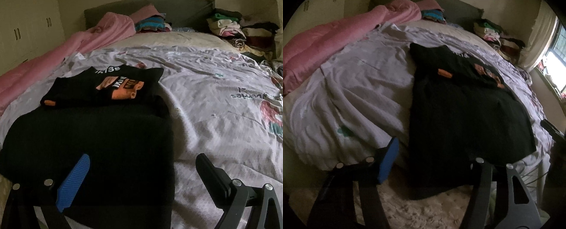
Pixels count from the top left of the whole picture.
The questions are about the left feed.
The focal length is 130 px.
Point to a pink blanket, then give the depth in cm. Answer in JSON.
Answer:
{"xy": [35, 71], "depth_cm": 55.7}

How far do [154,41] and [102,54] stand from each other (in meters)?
0.520

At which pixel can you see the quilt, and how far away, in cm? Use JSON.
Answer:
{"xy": [219, 105], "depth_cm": 25.4}

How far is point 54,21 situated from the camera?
176.1 centimetres

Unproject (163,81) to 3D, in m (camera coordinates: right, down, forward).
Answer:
(0.062, -0.092, 0.359)

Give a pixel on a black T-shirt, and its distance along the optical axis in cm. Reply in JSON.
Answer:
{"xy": [91, 149], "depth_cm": 19.4}

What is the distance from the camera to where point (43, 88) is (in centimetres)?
46.2

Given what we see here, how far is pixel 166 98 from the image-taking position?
0.895 ft

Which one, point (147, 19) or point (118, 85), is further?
point (147, 19)

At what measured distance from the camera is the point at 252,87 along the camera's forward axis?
0.971 feet

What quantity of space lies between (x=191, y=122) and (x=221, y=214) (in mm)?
159

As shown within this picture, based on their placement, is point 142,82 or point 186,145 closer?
point 186,145

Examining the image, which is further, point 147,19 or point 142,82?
point 147,19

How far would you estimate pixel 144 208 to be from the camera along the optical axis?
0.129 metres

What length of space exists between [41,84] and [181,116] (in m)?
0.655

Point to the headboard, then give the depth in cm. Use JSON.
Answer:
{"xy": [187, 10], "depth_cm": 140.1}

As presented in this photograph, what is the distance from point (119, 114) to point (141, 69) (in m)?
0.214

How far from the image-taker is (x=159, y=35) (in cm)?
119.6

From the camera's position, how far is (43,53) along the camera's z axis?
5.822ft

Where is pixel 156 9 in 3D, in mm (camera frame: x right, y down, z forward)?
(223, -1556, 1483)

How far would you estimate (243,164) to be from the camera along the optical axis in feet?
0.475
